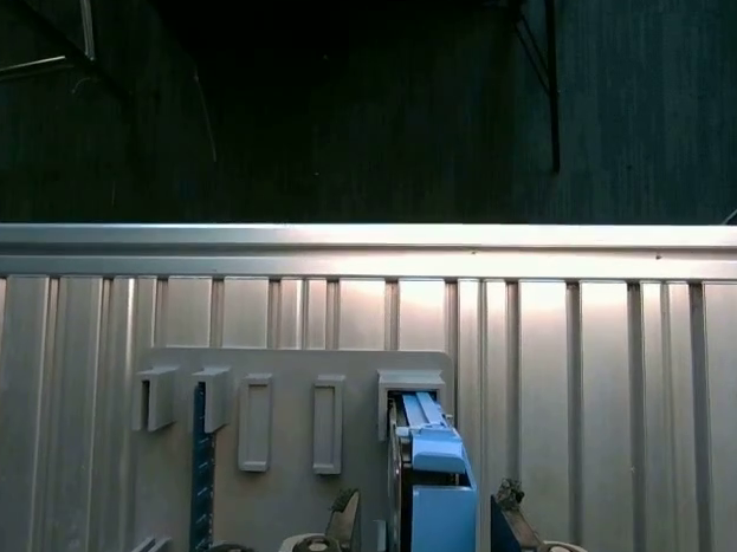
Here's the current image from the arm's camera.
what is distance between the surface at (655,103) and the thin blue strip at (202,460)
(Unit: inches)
50 inches
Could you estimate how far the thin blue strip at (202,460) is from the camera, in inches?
11 inches
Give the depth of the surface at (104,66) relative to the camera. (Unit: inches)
46 inches
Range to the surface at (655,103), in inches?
44 inches
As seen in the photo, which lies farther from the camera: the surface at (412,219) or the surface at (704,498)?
the surface at (412,219)
